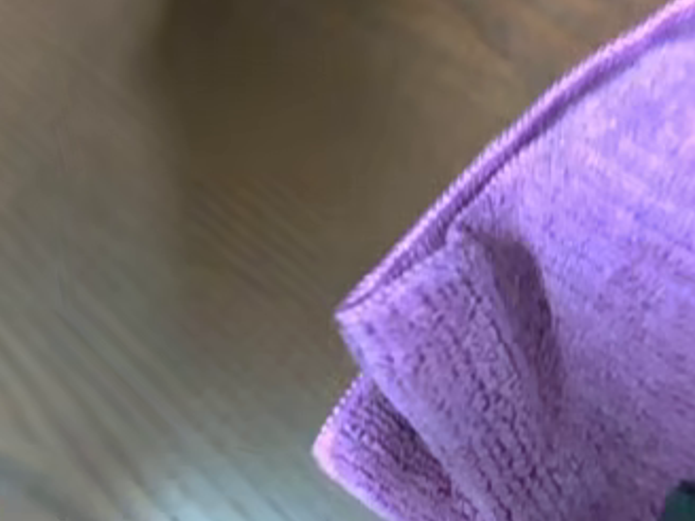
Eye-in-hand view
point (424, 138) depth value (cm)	21.6
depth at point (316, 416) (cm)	19.9
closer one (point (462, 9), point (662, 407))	point (662, 407)
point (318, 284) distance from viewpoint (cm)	21.0
